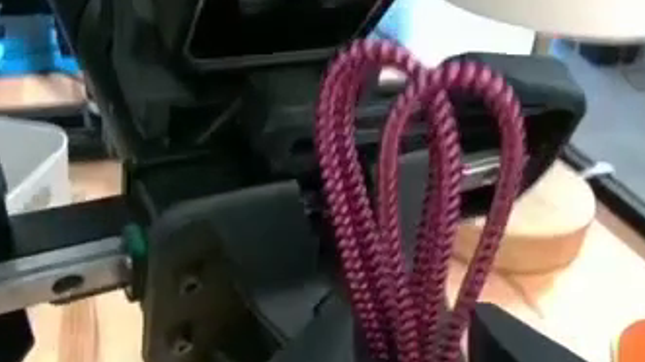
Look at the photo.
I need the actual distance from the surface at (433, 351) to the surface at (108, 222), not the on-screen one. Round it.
8 cm.
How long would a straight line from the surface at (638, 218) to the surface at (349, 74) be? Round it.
46 cm.
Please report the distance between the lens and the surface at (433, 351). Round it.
12 cm.
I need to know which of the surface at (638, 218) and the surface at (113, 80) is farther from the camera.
The surface at (638, 218).
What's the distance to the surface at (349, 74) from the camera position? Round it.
11 cm.
